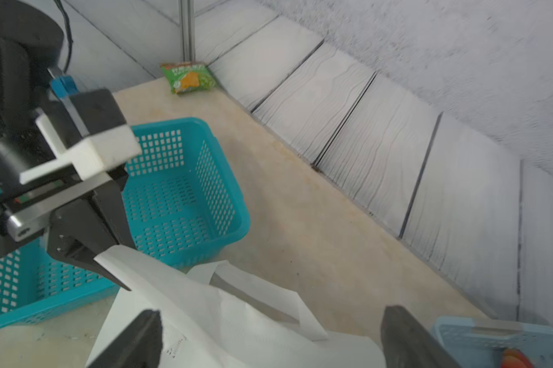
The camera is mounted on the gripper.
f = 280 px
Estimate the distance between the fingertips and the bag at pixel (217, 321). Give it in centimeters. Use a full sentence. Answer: The gap between the jaw tips and the bag at pixel (217, 321) is about 13.5 cm.
